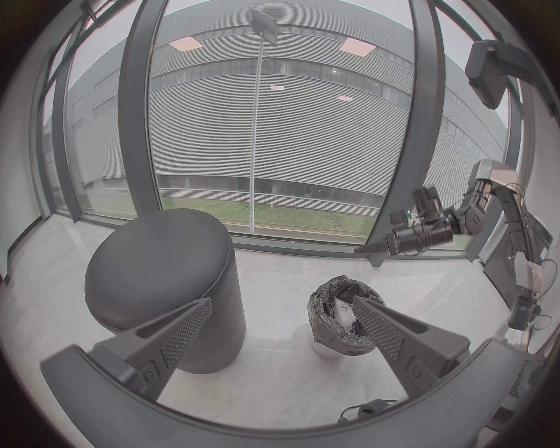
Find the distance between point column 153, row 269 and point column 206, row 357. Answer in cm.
21.3 cm.

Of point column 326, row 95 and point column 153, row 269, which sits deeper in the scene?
Point column 326, row 95.

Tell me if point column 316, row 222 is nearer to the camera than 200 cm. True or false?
True.

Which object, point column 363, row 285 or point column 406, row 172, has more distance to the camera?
Point column 406, row 172.

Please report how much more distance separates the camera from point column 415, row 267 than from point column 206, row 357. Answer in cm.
62.5 cm.

